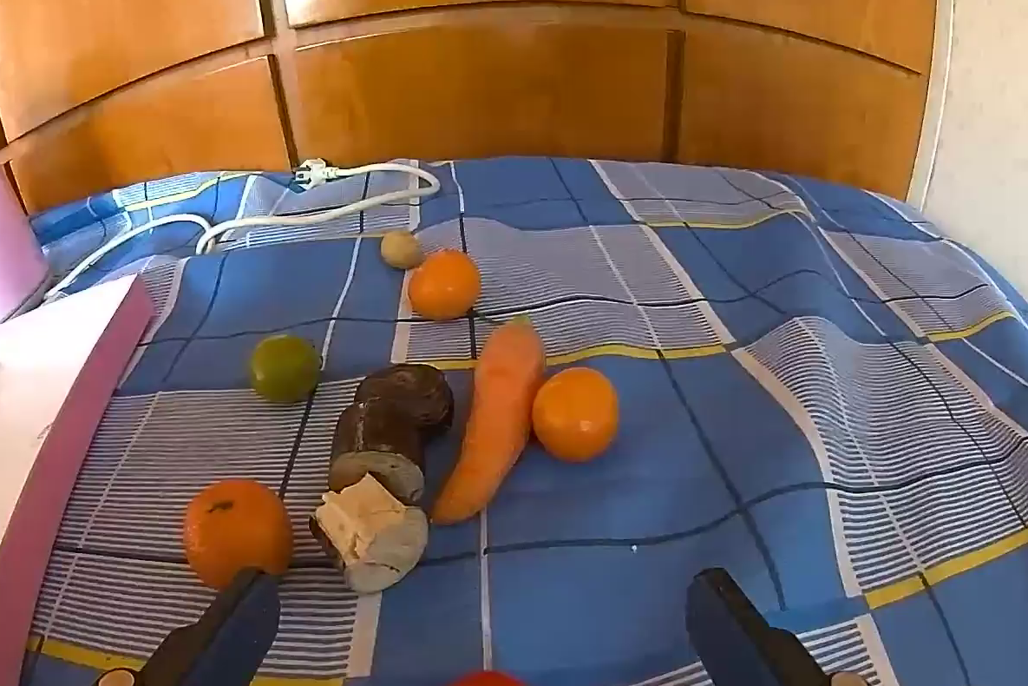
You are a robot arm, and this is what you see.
how far the pale yellow fruit at pixel (402, 251) from the blue checked cloth at pixel (855, 424)
(Unit: centimetres) Use a full sentence.
The pale yellow fruit at pixel (402, 251) and the blue checked cloth at pixel (855, 424) sit about 28.0 centimetres from each other.

Find the true width of the carrot. (Unit: centimetres) Use a full sentence.
The physical width of the carrot comes out to 2.4 centimetres.

Give me the depth of the carrot. (Unit: centimetres) Use a full sentence.
The scene depth at the carrot is 21.6 centimetres.

If I'm looking through this camera, how far away is the blue checked cloth? (Unit: centimetres) Use a full sentence.
The depth of the blue checked cloth is 20.5 centimetres.

